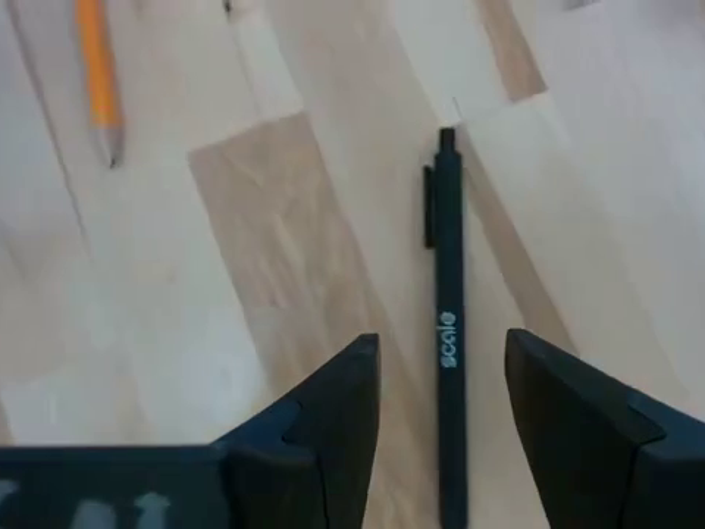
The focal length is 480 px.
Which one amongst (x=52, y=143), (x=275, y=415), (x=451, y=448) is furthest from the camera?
(x=52, y=143)

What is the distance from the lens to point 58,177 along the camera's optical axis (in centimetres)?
18.5

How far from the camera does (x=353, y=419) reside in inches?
2.89

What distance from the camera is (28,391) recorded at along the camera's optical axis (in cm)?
17.2

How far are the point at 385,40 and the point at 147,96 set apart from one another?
93mm

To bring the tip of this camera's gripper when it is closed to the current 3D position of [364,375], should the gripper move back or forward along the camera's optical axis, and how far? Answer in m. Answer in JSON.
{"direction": "back", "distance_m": 0.025}

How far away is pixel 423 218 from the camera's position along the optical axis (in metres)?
0.173

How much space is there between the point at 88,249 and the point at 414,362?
0.124m

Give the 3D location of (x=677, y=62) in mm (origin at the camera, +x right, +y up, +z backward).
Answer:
(128, 80, -175)

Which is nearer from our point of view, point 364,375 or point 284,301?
point 364,375

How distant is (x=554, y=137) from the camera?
0.571 ft

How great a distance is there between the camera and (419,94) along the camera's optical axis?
0.593 feet

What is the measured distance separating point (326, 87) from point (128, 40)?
79 millimetres

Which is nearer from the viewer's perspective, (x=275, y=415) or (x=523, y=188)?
(x=275, y=415)

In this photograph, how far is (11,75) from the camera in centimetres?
19.3

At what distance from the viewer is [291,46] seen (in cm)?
18.8

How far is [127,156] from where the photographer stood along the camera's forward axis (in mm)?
185

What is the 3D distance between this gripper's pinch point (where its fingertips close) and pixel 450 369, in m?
0.054

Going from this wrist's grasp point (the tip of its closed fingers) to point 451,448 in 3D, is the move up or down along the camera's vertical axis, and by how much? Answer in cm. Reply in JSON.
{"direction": "down", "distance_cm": 4.1}

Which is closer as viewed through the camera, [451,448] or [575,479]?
[575,479]

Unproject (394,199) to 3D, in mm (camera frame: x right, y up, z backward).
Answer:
(16, 24, -175)

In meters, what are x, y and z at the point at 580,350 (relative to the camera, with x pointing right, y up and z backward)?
(0.081, -0.030, -0.161)

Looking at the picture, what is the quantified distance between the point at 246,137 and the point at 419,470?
0.135 metres

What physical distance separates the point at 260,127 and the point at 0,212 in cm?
9.9

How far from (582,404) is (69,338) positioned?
0.559 feet

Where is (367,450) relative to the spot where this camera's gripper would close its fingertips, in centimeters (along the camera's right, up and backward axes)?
(-1.7, -1.4, 2.1)

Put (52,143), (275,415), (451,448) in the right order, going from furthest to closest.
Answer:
(52,143), (451,448), (275,415)
